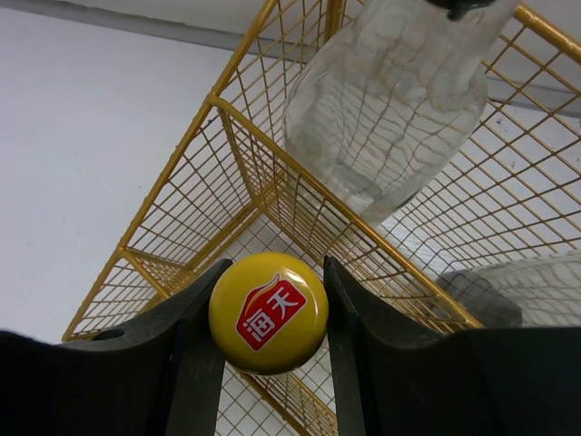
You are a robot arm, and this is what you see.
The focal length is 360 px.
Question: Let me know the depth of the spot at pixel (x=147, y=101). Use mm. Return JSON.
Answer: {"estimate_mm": 363}

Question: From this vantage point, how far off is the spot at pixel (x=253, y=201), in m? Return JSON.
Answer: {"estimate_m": 0.292}

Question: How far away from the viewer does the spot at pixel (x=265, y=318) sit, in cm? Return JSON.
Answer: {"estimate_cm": 9.3}

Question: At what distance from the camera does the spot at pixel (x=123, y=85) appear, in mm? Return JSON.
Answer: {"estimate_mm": 367}

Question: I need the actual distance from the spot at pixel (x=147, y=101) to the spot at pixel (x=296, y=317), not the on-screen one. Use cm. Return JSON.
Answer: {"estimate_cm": 34.0}

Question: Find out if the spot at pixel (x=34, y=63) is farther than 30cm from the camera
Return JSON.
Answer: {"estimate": true}

